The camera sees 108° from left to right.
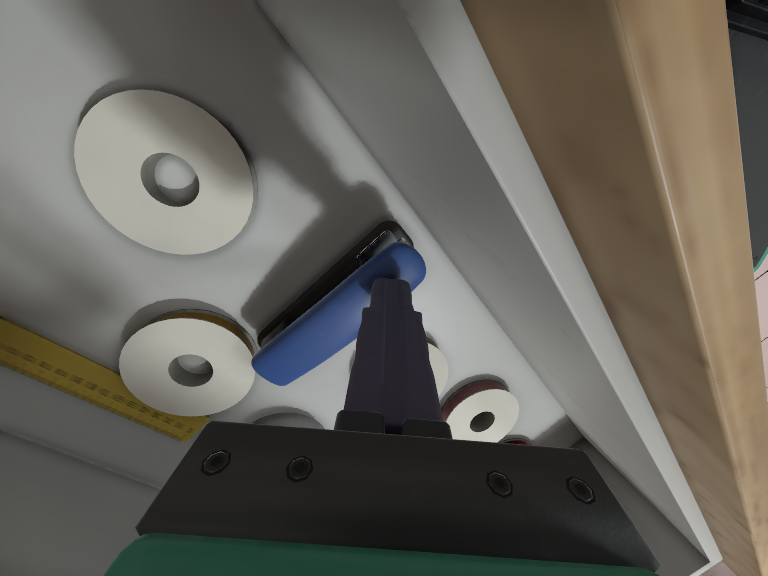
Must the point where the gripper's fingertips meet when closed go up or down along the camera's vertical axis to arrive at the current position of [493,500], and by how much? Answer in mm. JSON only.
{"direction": "down", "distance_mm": 35}

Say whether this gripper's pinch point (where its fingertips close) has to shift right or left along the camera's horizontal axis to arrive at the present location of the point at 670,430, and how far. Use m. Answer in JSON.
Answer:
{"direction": "right", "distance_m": 0.142}

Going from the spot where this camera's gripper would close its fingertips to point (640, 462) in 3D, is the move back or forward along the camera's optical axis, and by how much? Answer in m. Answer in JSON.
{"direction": "forward", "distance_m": 0.031}

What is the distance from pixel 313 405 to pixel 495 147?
10.41 inches

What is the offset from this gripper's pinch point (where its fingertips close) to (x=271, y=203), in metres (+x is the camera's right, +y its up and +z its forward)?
(-0.083, 0.061, 0.027)

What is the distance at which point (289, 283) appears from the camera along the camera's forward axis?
22.0 cm

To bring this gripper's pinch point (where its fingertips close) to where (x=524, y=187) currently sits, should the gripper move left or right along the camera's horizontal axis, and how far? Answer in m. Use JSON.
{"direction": "right", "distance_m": 0.037}

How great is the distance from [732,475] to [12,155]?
0.395 meters

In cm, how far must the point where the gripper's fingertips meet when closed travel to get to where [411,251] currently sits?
2.8

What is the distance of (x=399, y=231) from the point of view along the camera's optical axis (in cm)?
21.5

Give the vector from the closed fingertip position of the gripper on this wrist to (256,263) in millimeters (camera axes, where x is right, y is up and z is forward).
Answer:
(-99, 20, 40)

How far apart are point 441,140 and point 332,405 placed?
255 mm

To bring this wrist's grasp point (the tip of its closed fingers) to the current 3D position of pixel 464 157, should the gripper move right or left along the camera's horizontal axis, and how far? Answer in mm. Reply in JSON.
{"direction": "right", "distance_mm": 21}

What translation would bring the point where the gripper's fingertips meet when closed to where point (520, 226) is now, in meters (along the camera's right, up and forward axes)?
(0.039, 0.022, -0.080)

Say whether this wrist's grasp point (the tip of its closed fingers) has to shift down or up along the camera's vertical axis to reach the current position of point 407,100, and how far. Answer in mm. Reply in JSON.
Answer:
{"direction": "up", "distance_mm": 62}

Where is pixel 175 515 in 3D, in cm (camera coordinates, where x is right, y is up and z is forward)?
(-3.2, -3.5, 4.3)

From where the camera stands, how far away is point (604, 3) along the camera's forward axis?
0.137 feet

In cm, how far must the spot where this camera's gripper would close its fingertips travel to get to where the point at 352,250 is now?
6.1

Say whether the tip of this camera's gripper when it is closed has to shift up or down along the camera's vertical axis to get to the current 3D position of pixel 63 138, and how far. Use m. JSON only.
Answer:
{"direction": "up", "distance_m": 0.087}

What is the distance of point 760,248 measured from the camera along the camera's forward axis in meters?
0.420
